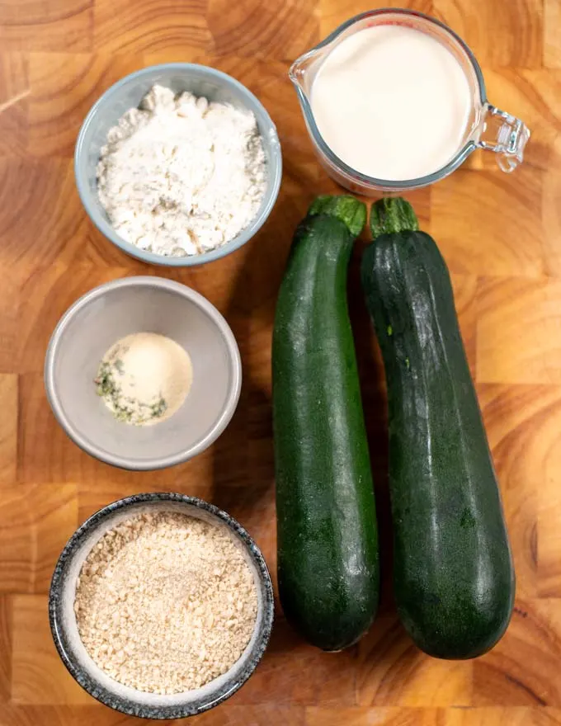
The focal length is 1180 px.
With the gripper opened to 23 mm, will the zucchini at (322, 437) fit between the fingers?
a. Yes b. No
b
How much length does the dark green zucchini at (434, 450) have?
a. 225 mm b. 106 mm
a
Planning a pinch grasp on the dark speckled bowl at (78, 650): how wide is it?
a. 105 mm b. 74 mm c. 149 mm
a
